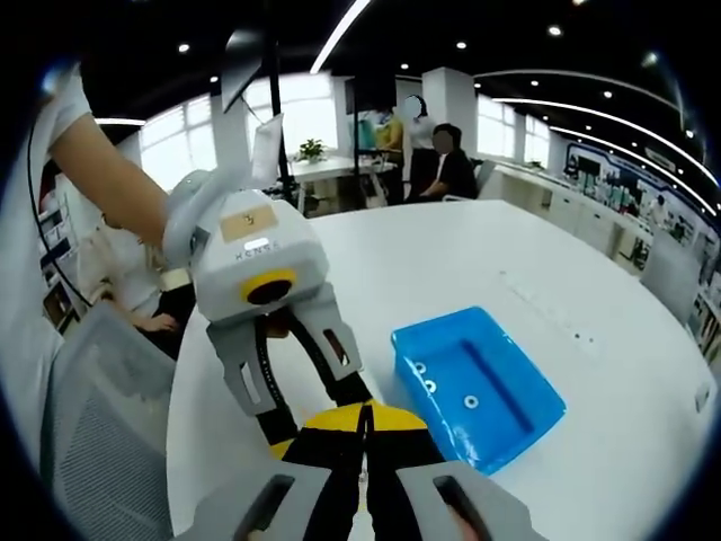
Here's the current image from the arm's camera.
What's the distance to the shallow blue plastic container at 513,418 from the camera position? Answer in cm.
19 cm.
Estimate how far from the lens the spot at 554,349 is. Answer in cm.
25 cm.
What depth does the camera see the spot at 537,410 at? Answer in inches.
7 in.
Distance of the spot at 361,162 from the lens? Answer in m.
2.09 m.
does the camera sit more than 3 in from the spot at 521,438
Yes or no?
Yes.
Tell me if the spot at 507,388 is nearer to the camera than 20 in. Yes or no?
Yes.
